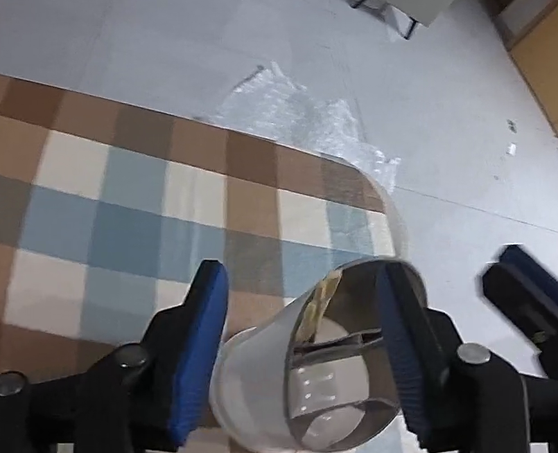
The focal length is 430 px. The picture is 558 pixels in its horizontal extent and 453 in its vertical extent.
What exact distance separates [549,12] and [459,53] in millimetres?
1093

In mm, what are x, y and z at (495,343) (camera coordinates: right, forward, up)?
(607, 1082, -351)

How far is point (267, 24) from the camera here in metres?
1.24

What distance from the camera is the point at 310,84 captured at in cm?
119.7

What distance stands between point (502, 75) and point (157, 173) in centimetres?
250.8

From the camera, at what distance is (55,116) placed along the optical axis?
14.68 inches

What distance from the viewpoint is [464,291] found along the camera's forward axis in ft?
3.65

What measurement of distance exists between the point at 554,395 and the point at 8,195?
0.39m

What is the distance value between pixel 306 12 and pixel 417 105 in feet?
1.74

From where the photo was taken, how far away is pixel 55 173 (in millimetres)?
352

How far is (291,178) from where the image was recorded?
1.610 ft

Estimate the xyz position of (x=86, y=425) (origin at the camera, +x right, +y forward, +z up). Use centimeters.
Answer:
(-3.6, 6.9, -3.8)

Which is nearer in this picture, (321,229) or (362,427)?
(362,427)

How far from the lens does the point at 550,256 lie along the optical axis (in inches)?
58.57

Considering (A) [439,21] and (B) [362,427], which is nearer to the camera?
(B) [362,427]

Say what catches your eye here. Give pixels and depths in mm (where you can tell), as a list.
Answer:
- utensil holder (293,398)
- counter (37,183): 337 mm

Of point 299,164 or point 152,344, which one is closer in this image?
point 152,344

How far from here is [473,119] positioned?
1665 millimetres
